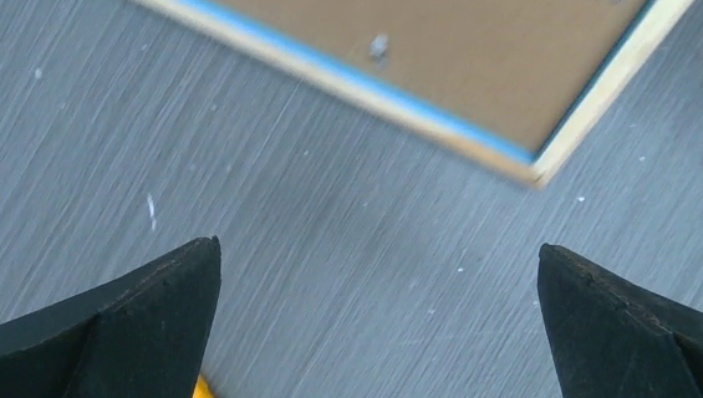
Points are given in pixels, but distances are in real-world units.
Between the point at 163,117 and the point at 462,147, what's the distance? Roughly 20.5 centimeters.
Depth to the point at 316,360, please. The depth is 37.5 centimeters.
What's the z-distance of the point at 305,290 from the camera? Looks like 37.3 centimeters.
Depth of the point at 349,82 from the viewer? It's about 36.0 centimeters away.
